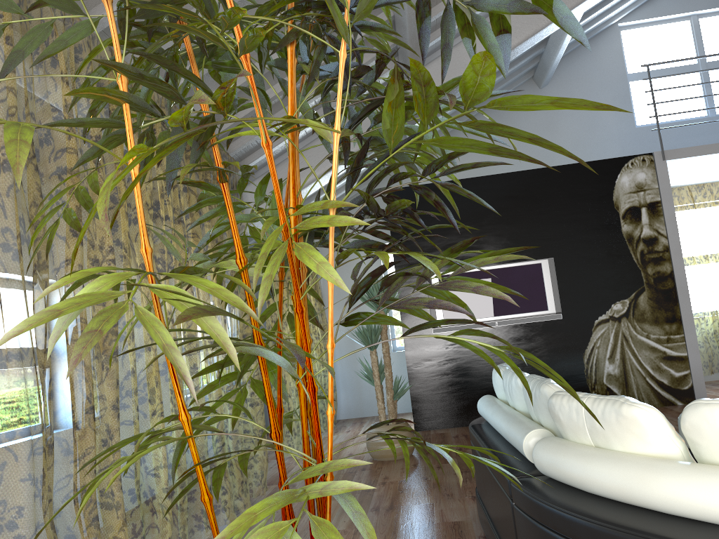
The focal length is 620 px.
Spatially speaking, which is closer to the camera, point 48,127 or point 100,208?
point 100,208

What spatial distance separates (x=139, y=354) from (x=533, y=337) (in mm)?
4312

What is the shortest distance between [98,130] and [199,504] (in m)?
6.34

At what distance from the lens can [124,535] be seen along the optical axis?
948cm

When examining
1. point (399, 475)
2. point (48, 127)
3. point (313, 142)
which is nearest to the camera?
point (48, 127)

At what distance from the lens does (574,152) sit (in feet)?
27.2

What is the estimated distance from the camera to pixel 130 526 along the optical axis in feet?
19.4

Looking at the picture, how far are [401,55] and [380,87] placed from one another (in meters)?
4.04

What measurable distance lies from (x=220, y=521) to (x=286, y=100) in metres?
4.39

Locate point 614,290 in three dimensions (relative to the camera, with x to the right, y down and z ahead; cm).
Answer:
(264, 21, 643)

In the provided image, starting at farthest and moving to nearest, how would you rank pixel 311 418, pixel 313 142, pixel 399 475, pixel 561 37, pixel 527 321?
1. pixel 561 37
2. pixel 527 321
3. pixel 313 142
4. pixel 399 475
5. pixel 311 418

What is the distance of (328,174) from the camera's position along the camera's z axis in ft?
17.4

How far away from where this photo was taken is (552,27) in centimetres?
527

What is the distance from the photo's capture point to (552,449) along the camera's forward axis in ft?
6.15

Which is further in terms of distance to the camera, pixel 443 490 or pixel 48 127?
pixel 443 490

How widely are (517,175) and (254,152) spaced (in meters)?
2.86

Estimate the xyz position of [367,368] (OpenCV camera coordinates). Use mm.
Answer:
(70, 865, 5423)

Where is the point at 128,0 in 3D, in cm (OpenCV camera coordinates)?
(-35, -41, 95)

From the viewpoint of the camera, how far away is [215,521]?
40.1 inches

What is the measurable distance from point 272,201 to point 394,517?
281 cm

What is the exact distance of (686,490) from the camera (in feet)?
4.59

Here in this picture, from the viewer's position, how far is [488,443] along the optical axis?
2697mm

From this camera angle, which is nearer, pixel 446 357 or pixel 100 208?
pixel 100 208
